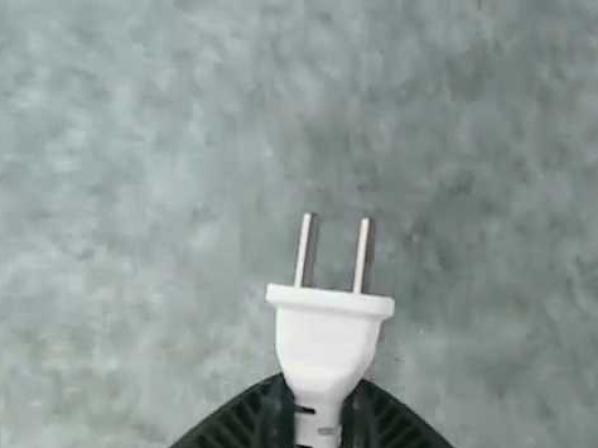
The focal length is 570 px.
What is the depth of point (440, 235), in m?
0.136
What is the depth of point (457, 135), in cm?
13.1
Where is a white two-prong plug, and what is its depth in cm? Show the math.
Pixel: (326, 331)
Edges: (277, 355), (378, 339)
Apparent span = sqrt((378 - 277)^2 + (355 - 339)^2) = 102 px
Physical span ≈ 2.1 cm
Distance = focal length * physical span / apparent span = 570 * 2.1 / 102 = 11.7 cm
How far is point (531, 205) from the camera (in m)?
0.132
